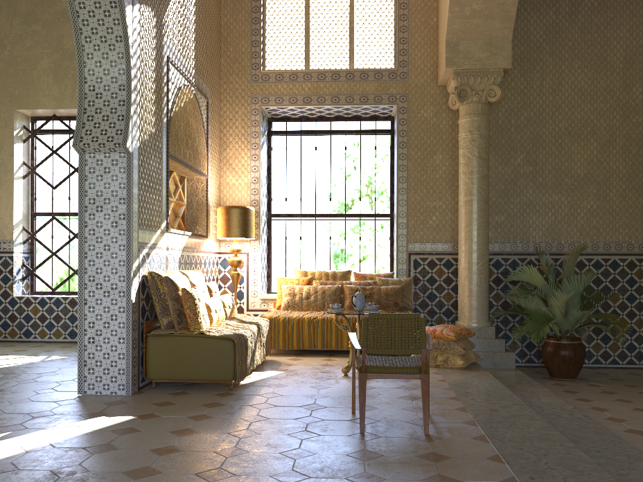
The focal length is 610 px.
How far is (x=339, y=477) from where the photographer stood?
4.81 metres

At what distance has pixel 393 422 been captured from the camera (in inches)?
257

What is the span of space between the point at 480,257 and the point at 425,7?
5.27 metres

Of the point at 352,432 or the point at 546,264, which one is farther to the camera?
the point at 546,264

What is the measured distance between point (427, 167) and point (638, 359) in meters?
5.72

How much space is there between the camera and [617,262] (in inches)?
484

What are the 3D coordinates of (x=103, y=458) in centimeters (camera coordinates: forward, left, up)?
(526, 189, -189)

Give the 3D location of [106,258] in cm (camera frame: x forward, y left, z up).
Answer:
(783, 275, -23)

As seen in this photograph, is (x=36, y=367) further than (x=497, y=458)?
Yes

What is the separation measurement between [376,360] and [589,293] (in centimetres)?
625

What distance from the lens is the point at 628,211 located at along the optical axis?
12.3 metres

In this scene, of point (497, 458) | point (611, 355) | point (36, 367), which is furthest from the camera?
point (611, 355)

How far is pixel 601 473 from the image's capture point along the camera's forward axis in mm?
4946

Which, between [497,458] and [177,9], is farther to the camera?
[177,9]

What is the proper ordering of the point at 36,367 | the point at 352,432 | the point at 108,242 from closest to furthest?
the point at 352,432 < the point at 108,242 < the point at 36,367

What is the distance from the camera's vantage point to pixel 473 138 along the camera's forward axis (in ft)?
38.2

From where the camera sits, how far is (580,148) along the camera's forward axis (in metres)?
12.4

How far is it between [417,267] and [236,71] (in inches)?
218

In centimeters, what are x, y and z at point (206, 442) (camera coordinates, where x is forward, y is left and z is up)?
(575, 109, -191)

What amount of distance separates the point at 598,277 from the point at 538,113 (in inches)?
138

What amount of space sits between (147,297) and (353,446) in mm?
4093

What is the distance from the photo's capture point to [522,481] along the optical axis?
4729 mm

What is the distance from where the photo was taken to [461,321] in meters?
11.7
